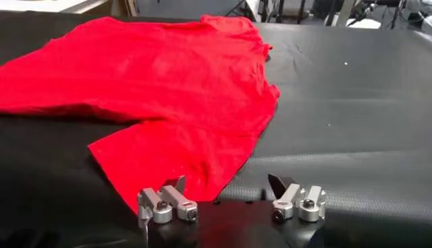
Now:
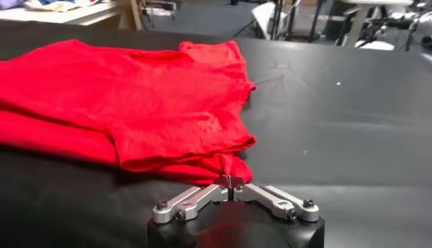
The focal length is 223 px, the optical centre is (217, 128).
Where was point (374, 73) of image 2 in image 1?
[382, 50]
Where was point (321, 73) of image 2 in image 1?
[334, 52]
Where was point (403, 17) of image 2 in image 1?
out of view
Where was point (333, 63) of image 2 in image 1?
[342, 42]
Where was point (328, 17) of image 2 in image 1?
out of view
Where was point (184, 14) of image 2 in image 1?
out of view
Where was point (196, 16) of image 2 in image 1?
out of view
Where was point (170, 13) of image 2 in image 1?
out of view
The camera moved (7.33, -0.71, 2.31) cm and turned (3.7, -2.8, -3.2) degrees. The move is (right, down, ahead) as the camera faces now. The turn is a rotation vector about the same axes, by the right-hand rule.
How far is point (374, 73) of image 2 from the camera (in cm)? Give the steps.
In image 1: (382, 50)
Lens distortion: small
Corrected for the turn = (382, 50) rotated by (-3.7, 2.8, 3.2) degrees = (400, 73)
Shift in x = 400 − 374 = 26 px
Pixels from centre = 400 − 217 = 183 px
Depth = (focal length × move right − pixels from centre × move ahead) / shift = (223 × 7.33 − 183 × 2.31) / 26 = (1634.59 − 422.73) / 26 = 1211.86 / 26 = 46.6 cm
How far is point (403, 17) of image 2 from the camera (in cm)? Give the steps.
In image 1: out of view, so can't triangulate
Depth ≈ 121.1 cm
